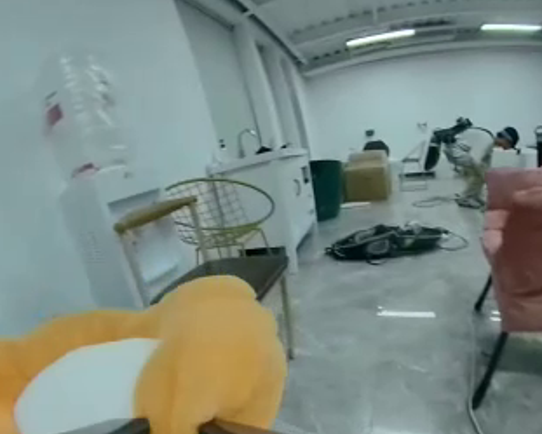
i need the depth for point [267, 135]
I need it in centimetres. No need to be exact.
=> 356 cm
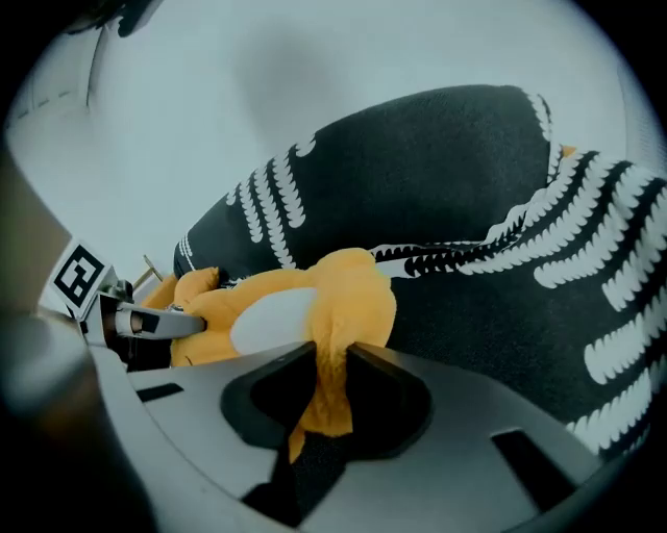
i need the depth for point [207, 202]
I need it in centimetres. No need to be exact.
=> 50 cm
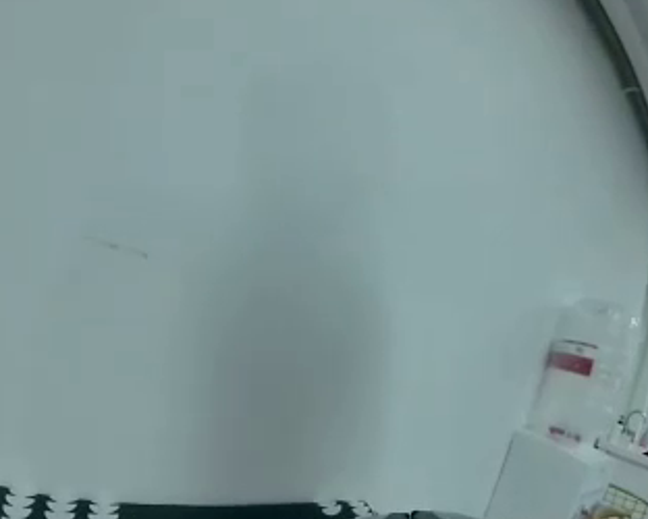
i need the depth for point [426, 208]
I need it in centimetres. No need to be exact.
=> 66 cm
